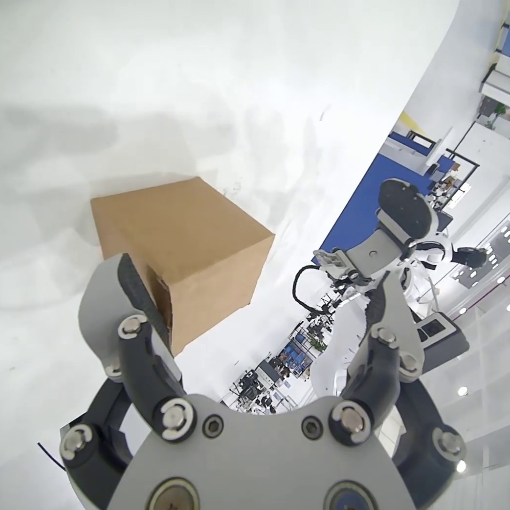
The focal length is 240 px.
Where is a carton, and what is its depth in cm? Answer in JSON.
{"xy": [186, 244], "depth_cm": 12.8}
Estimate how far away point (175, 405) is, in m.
0.061
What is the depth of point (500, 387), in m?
4.558
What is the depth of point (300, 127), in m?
0.237
